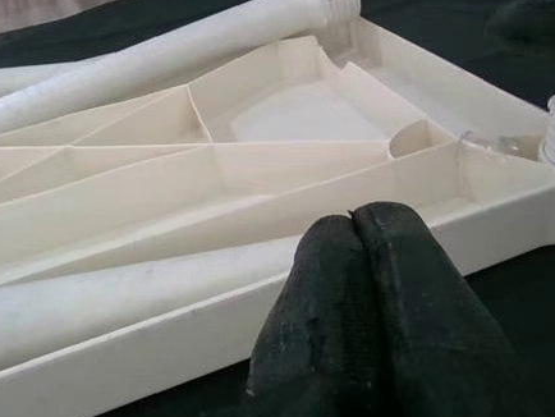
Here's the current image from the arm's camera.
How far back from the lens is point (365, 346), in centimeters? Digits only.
6.4
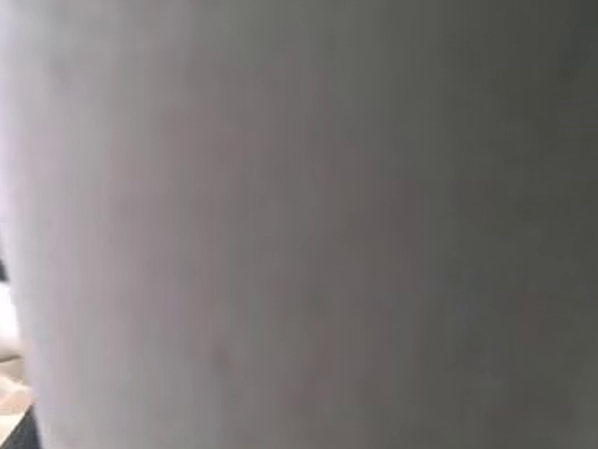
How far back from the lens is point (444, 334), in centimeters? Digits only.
4.5
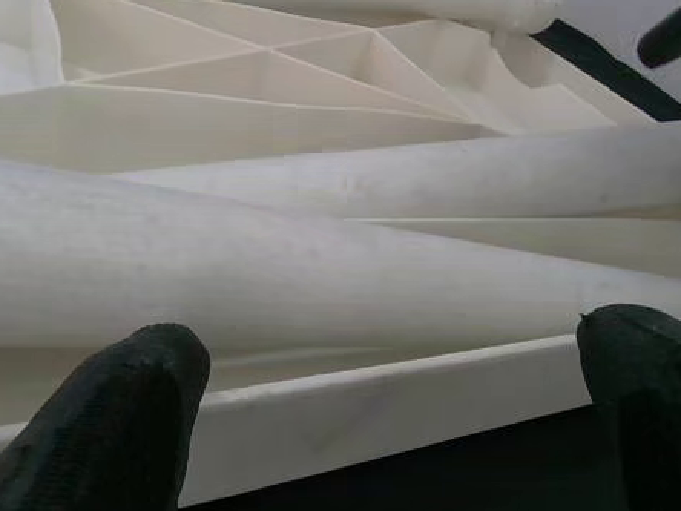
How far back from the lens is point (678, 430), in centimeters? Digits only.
7.0
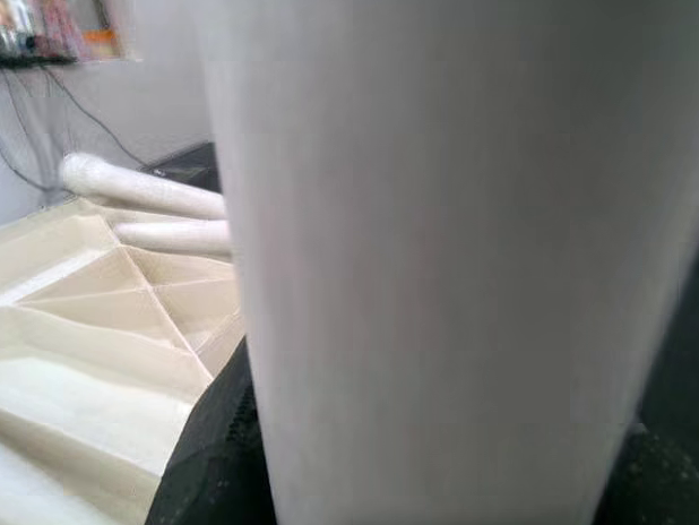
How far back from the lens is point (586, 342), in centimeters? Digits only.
5.0
